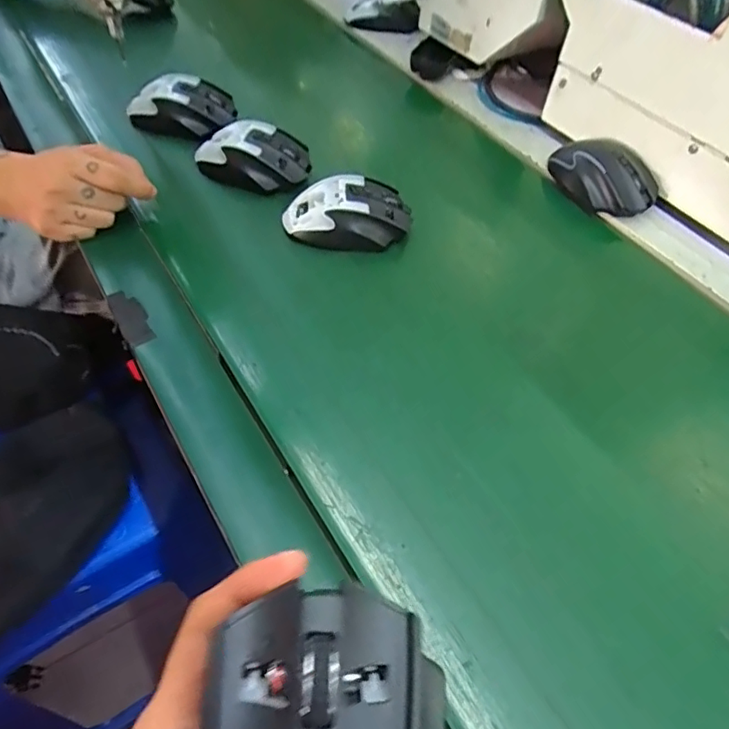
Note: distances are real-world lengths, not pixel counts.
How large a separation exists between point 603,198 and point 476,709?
471 millimetres

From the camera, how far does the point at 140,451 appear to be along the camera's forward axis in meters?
0.566

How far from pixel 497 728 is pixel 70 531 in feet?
1.274

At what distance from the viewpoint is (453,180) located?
2.505 feet

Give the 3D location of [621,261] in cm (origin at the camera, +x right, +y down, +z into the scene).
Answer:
(27.2, -10.9, 58.6)

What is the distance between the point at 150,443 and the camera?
57.4 cm

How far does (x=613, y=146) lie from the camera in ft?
1.858

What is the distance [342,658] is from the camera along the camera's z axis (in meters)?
0.148

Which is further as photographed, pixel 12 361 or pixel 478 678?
pixel 12 361

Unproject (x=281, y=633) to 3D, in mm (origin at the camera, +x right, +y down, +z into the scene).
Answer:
(-23, 74, 152)

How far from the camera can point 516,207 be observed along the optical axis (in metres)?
0.721

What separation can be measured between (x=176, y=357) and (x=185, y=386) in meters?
0.028

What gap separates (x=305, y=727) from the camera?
0.139 meters

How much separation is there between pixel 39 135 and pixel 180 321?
34.3 cm

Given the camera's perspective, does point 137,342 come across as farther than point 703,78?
No

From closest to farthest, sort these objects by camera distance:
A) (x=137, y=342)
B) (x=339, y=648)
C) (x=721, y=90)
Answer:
(x=339, y=648)
(x=137, y=342)
(x=721, y=90)

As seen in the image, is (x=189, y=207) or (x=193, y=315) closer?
(x=193, y=315)

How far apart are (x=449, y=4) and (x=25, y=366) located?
66.3 centimetres

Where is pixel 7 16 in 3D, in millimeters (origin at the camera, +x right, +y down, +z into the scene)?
(-548, -536, 853)

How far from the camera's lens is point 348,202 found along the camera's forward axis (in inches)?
19.52

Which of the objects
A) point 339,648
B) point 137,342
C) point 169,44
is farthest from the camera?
point 169,44

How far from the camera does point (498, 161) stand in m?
0.726
